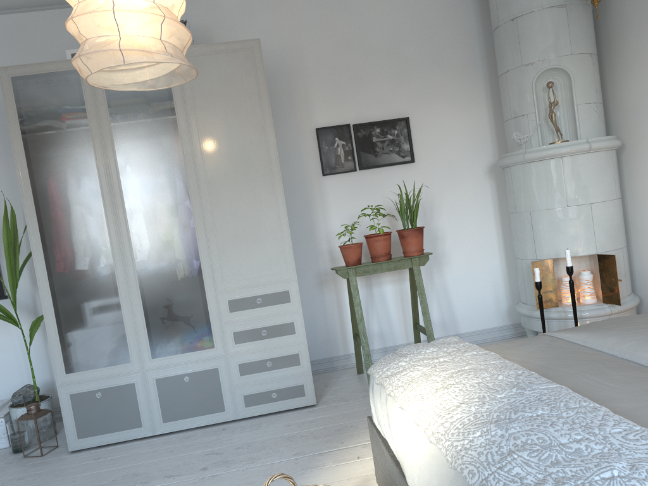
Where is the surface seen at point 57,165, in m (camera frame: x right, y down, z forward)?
(-2.84, -0.94, 5.99)

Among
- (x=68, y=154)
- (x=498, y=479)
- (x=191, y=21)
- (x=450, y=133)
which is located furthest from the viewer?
(x=68, y=154)

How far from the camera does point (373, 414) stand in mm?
2020

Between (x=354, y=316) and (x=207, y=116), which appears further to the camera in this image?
(x=354, y=316)

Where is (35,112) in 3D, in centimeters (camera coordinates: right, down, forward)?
(-306, -149, 595)

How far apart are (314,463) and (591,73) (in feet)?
9.43

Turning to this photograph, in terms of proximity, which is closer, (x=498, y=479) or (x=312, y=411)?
(x=498, y=479)

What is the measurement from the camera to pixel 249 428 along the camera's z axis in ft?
10.4

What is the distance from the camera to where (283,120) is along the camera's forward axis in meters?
3.99

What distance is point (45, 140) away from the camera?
19.7 ft

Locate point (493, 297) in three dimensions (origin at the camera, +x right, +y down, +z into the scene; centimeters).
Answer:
(129, 34, 425)

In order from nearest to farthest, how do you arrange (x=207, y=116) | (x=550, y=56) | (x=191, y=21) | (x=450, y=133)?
(x=207, y=116)
(x=550, y=56)
(x=191, y=21)
(x=450, y=133)

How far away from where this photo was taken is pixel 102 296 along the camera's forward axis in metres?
5.78

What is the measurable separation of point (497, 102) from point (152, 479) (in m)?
3.40

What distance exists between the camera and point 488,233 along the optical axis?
4.22m

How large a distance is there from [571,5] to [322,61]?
1635 millimetres

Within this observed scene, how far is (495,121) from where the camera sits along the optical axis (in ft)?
13.7

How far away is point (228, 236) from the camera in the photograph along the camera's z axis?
3.25 metres

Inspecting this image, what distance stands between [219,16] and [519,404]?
11.3 feet

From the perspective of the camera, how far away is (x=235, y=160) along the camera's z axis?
10.6ft

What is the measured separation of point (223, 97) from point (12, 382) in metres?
2.44

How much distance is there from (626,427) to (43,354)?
373 cm

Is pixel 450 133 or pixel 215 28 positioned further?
pixel 450 133
